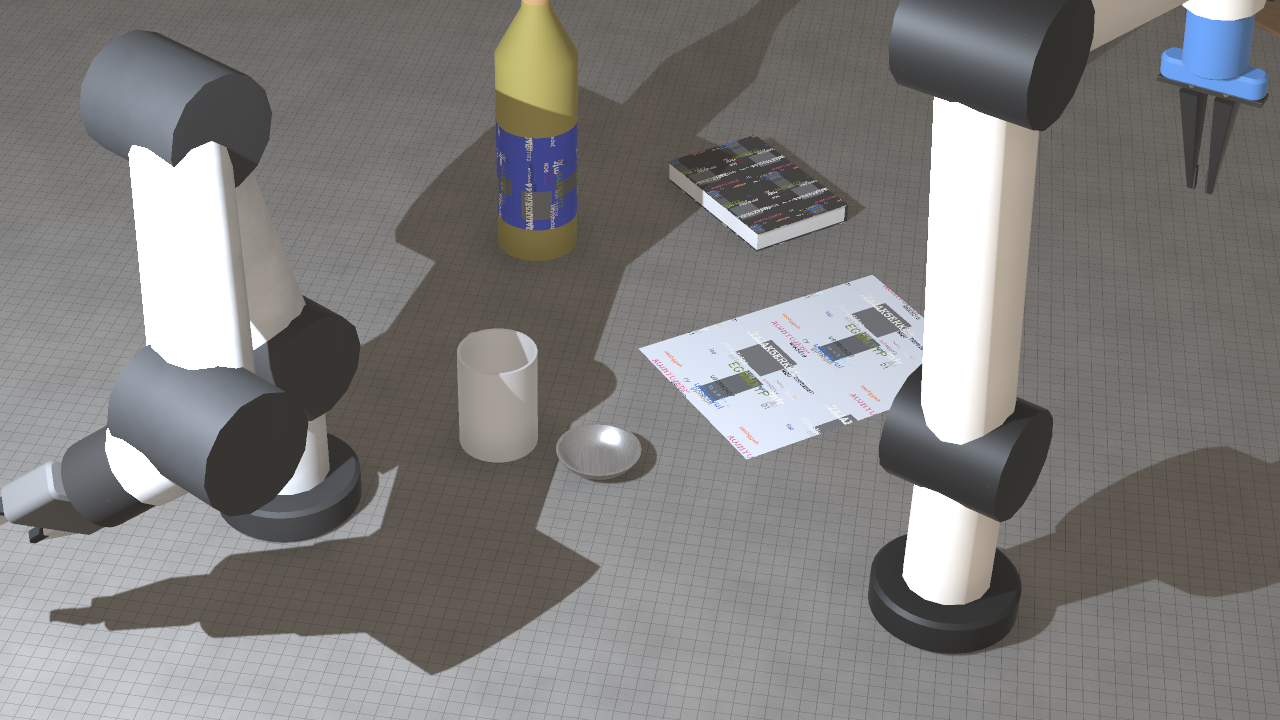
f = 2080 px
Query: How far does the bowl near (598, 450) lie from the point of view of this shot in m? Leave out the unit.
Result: 2.01
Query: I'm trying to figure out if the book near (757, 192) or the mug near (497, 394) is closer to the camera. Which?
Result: mug
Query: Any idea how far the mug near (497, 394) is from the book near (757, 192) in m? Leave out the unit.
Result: 0.55
